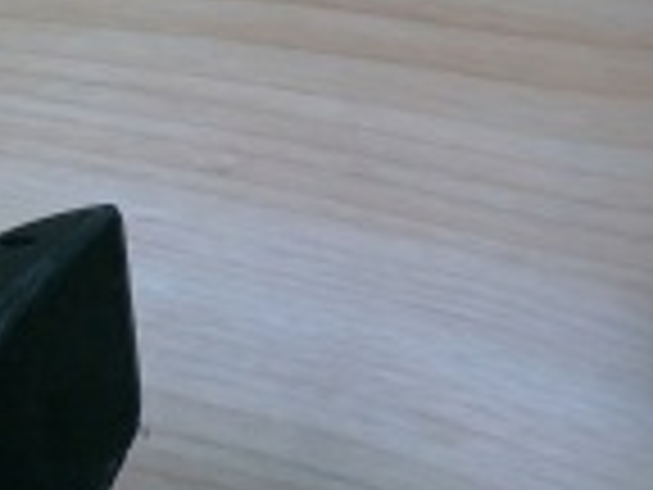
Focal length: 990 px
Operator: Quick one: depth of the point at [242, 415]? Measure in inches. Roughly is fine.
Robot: roughly 5 inches
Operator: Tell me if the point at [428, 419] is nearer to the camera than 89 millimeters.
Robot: no
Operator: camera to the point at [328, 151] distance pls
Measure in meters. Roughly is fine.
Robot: roughly 0.15 meters
